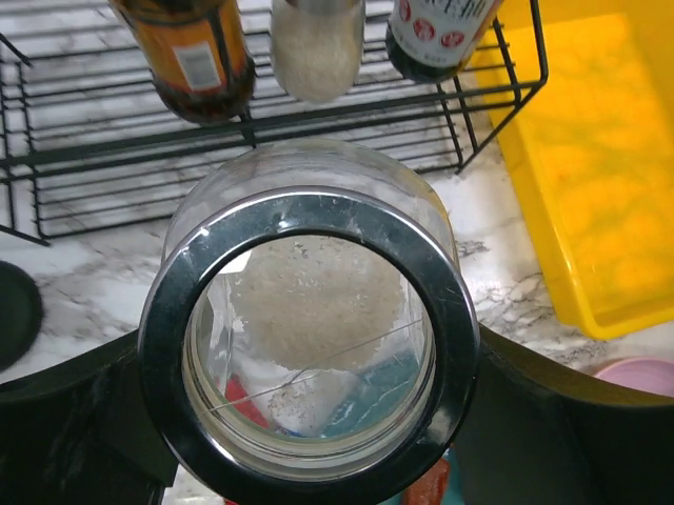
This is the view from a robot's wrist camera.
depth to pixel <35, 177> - 0.373 m.
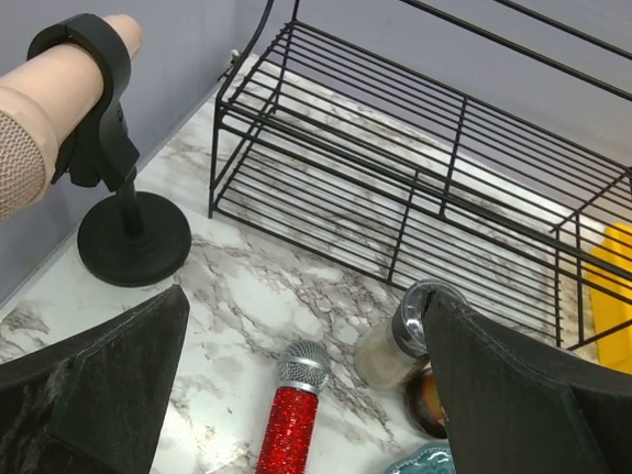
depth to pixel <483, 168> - 0.616 m.
